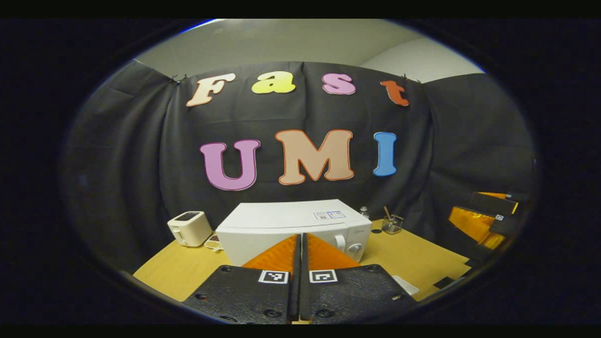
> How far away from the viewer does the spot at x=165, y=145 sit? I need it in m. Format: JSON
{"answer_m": 0.619}
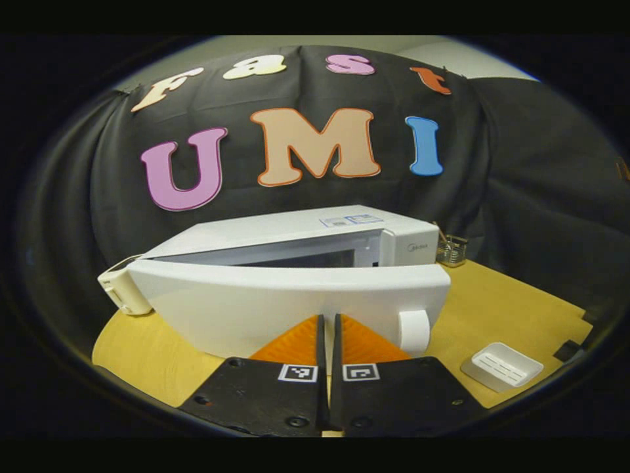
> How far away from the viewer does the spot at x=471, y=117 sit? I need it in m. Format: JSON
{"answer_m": 0.571}
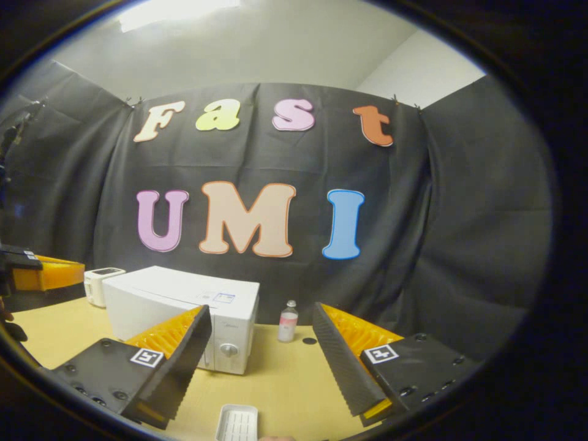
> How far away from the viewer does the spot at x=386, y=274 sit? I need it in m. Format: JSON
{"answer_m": 0.765}
